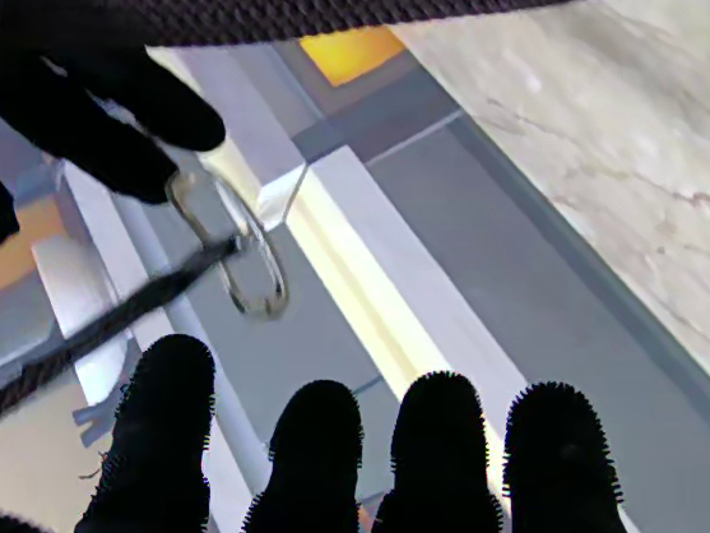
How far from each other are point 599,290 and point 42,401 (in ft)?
1.215

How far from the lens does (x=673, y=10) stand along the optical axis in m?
0.240

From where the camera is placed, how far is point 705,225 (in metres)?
0.313

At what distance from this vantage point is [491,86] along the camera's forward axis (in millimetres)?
440

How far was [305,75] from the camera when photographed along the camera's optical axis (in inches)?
21.69

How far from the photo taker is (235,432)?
43.2 cm

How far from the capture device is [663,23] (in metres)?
0.248

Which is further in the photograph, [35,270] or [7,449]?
[35,270]

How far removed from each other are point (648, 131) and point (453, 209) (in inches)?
7.44

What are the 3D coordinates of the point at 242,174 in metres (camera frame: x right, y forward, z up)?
(-0.086, 0.517, 0.069)

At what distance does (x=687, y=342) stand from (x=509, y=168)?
0.512 ft

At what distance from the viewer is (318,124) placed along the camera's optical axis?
52.8 centimetres

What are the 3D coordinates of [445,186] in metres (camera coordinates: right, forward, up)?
(0.060, 0.494, 0.055)

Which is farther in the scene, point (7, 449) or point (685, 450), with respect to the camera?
point (7, 449)

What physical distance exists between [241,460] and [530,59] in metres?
0.279

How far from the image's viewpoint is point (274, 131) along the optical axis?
530 mm

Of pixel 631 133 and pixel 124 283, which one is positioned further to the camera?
pixel 124 283
